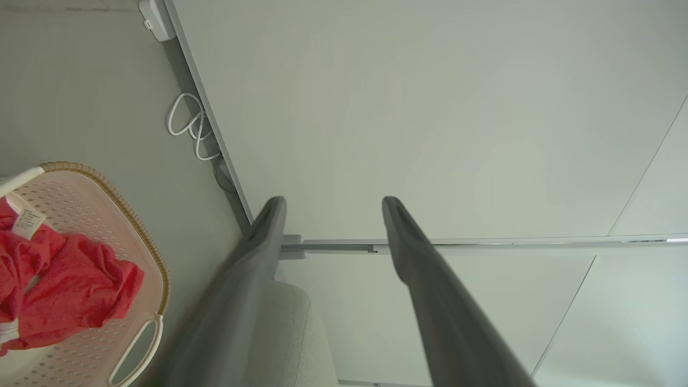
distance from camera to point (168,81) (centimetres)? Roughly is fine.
66 centimetres
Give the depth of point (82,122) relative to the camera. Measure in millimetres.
451 millimetres
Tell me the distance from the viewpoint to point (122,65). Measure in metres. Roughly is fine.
0.53 metres
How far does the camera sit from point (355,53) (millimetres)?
603 millimetres
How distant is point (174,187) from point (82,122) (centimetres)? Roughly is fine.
25 centimetres
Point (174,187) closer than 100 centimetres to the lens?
yep
